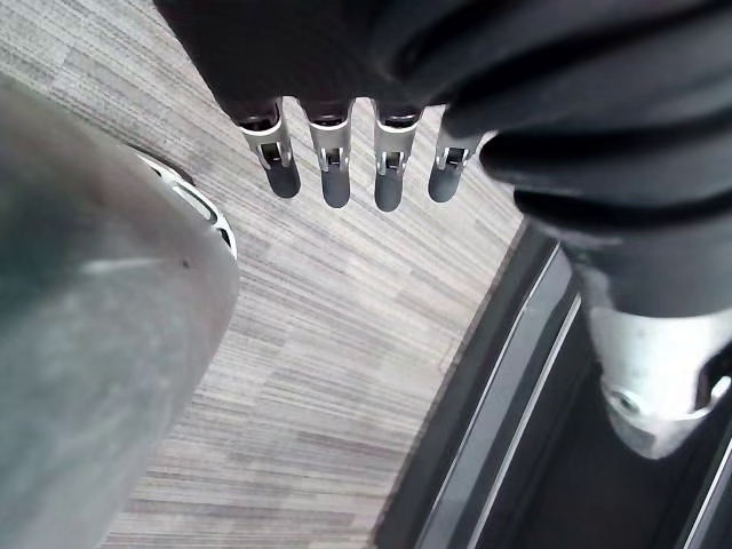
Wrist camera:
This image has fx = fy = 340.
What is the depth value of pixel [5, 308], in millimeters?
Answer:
98 mm.
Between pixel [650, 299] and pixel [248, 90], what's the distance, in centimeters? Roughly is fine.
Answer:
10 cm.
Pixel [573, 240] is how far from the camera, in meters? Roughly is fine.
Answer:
0.08 m.
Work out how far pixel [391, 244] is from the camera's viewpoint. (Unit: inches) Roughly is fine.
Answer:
30 in.
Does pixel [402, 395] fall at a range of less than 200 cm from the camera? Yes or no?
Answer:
Yes.
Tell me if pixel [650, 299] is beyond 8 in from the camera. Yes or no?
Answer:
No.
